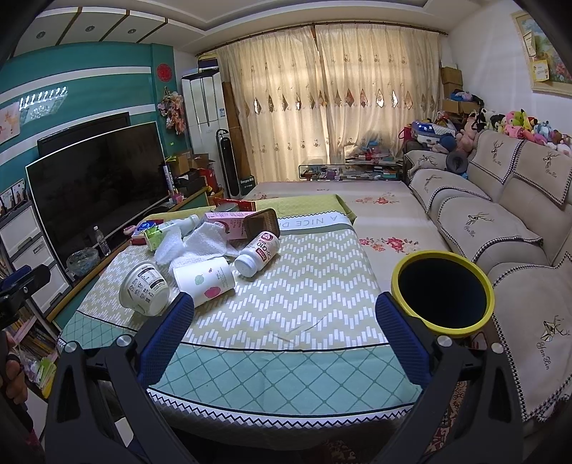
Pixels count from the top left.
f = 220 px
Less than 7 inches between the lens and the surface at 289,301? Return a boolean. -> false
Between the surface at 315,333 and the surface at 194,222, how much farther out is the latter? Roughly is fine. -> 11 inches, approximately.
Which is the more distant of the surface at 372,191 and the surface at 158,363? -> The surface at 372,191, I'd say.
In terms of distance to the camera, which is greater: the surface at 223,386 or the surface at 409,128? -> The surface at 409,128 sits farther back.
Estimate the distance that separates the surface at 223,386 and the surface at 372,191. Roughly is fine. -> Straight line: 88 inches.
